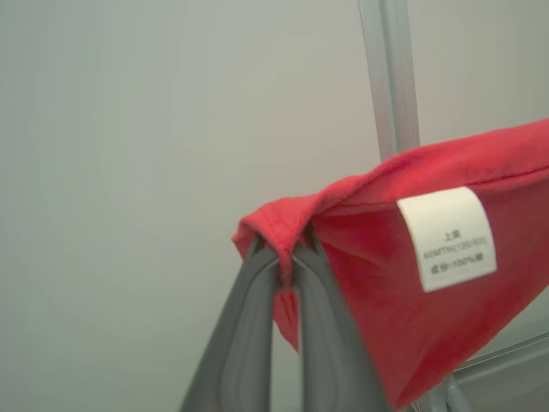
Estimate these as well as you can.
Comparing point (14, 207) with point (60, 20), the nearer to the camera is point (60, 20).
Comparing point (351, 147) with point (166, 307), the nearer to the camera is point (351, 147).
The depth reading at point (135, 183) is 14 inches.
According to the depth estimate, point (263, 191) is 14 inches from the camera.
